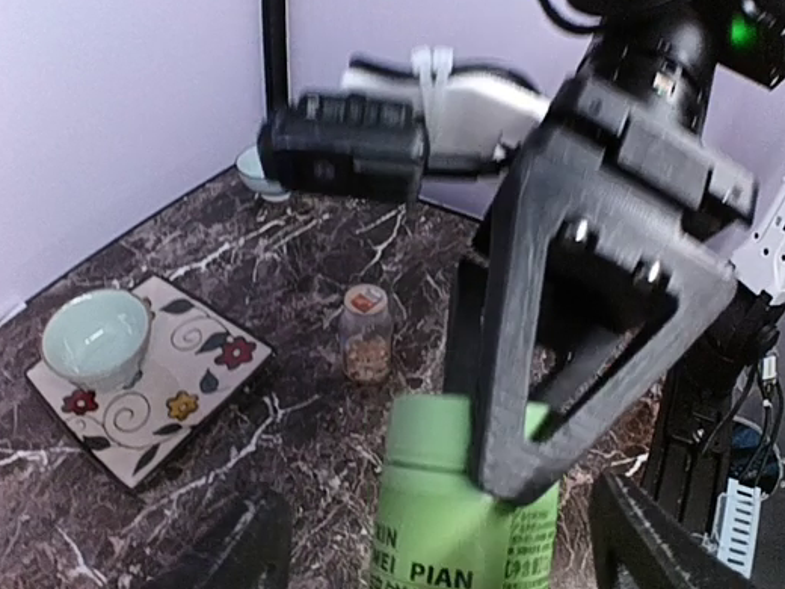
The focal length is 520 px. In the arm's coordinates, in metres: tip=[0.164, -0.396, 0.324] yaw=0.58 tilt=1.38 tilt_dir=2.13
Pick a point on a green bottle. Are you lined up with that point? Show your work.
Green bottle: at (447, 536)
Spot straight below the gripper: (431, 553)
Gap right in the image ≈ 0.004 m
Gap up in the image ≈ 0.004 m
Image right, in the arm's axes = (cos(yaw), sin(yaw)) = (cos(0.58), sin(0.58)) = (0.836, 0.548)
Image up, in the arm's axes = (-sin(yaw), cos(yaw)) = (-0.548, 0.836)
Move = gap right * image right + gap up * image up = 0.004 * (0.836, 0.548) + 0.004 * (-0.548, 0.836) = (0.001, 0.006) m
Target = tip + move = (0.164, -0.396) + (0.001, 0.006) = (0.165, -0.390) m
Distance to move = sqrt(0.001^2 + 0.006^2) = 0.006 m
Lined up (within 0.02 m)? 0.006 < 0.02, so yes
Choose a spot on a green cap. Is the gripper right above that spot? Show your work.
Green cap: at (430, 426)
Spot straight below the gripper: (431, 553)
Gap right in the image ≈ 0.000 m
Gap up in the image ≈ 0.029 m
Image right, in the arm's axes = (cos(yaw), sin(yaw)) = (cos(0.58), sin(0.58)) = (0.836, 0.548)
Image up, in the arm's axes = (-sin(yaw), cos(yaw)) = (-0.548, 0.836)
Move = gap right * image right + gap up * image up = 0.000 * (0.836, 0.548) + 0.029 * (-0.548, 0.836) = (-0.016, 0.024) m
Target = tip + move = (0.164, -0.396) + (-0.016, 0.024) = (0.148, -0.372) m
Distance to move = sqrt((-0.016)^2 + 0.024^2) = 0.029 m
Lined up (within 0.02 m)? 0.029 >= 0.02, so no
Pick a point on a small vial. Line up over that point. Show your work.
Small vial: at (367, 317)
Spot straight below the gripper: (431, 553)
Gap right in the image ≈ -0.041 m
Gap up in the image ≈ 0.279 m
Image right, in the arm's axes = (cos(yaw), sin(yaw)) = (cos(0.58), sin(0.58)) = (0.836, 0.548)
Image up, in the arm's axes = (-sin(yaw), cos(yaw)) = (-0.548, 0.836)
Move = gap right * image right + gap up * image up = -0.041 * (0.836, 0.548) + 0.279 * (-0.548, 0.836) = (-0.187, 0.211) m
Target = tip + move = (0.164, -0.396) + (-0.187, 0.211) = (-0.023, -0.185) m
Distance to move = sqrt((-0.187)^2 + 0.211^2) = 0.282 m
Lined up already (within 0.02 m)? 0.282 >= 0.02, so no
